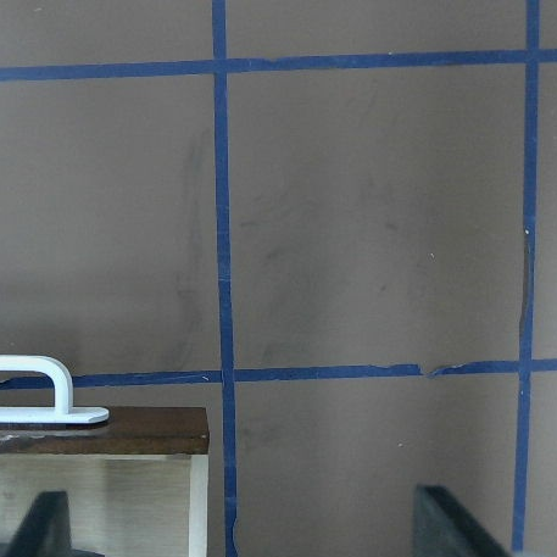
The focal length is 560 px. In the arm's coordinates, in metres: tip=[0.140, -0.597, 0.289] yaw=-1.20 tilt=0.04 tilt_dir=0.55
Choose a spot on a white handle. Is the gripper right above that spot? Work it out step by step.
White handle: at (63, 411)
Going straight down, the gripper lands at: (214, 345)
Error right in the picture ≈ -0.084 m
Error up in the picture ≈ -0.012 m
Picture right, in the arm's axes = (cos(yaw), sin(yaw)) = (cos(-1.20), sin(-1.20)) = (0.362, -0.932)
Picture up, in the arm's axes = (-sin(yaw), cos(yaw)) = (0.932, 0.362)
Move = error right × picture right + error up × picture up = -0.084 × (0.362, -0.932) + (-0.012) × (0.932, 0.362) = (-0.042, 0.074) m
Target = tip + move = (0.140, -0.597) + (-0.042, 0.074) = (0.098, -0.523) m
Length of the move = √((-0.042)² + 0.074²) = 0.085 m
Lined up (within 0.02 m)? 0.085 ≥ 0.02, so no
